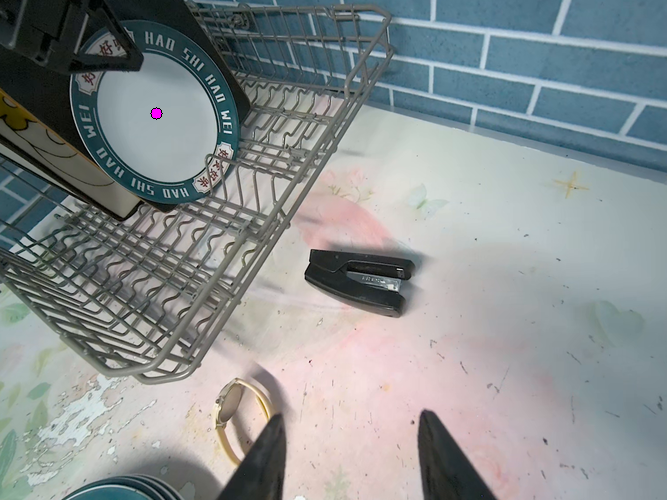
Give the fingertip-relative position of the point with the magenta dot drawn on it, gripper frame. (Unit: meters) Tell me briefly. 0.218 m to the left, 0.071 m up and 0.305 m forward in the hand's frame.
